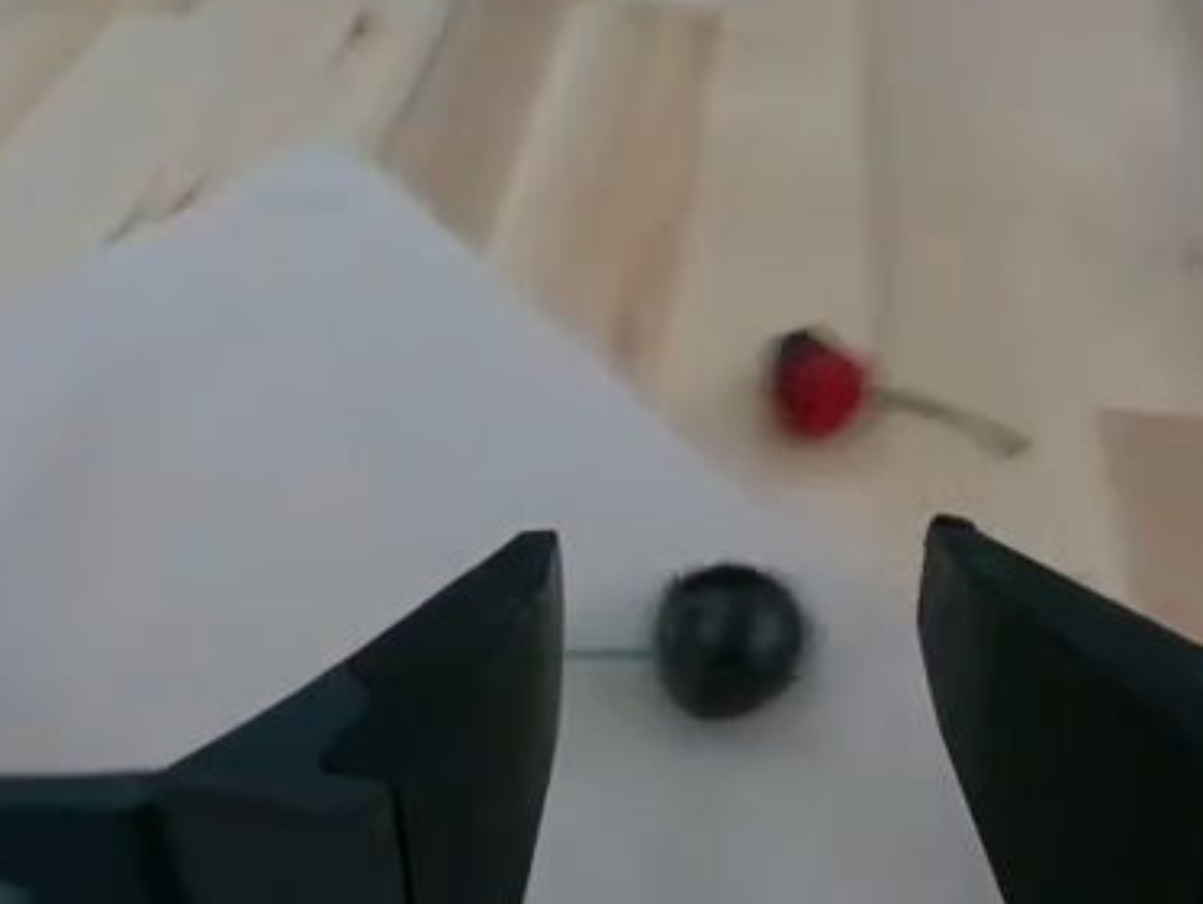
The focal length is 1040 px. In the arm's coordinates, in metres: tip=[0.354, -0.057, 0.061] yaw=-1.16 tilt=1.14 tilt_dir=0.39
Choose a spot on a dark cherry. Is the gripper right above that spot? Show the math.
Dark cherry: pixel (728, 641)
Going straight down, the gripper lands at: (680, 835)
Gap right in the image: about 0.006 m
Gap up in the image: about 0.021 m
Image right, in the arm's axes = (cos(yaw), sin(yaw)) = (cos(-1.16), sin(-1.16)) = (0.399, -0.917)
Image up, in the arm's axes = (-sin(yaw), cos(yaw)) = (0.917, 0.399)
Move = gap right * image right + gap up * image up = 0.006 * (0.399, -0.917) + 0.021 * (0.917, 0.399) = (0.022, 0.003) m
Goal = tip + move = (0.354, -0.057) + (0.022, 0.003) = (0.376, -0.054) m
Distance to move = sqrt(0.022^2 + 0.003^2) = 0.022 m
Lined up (within 0.02 m)? 0.022 >= 0.02, so no
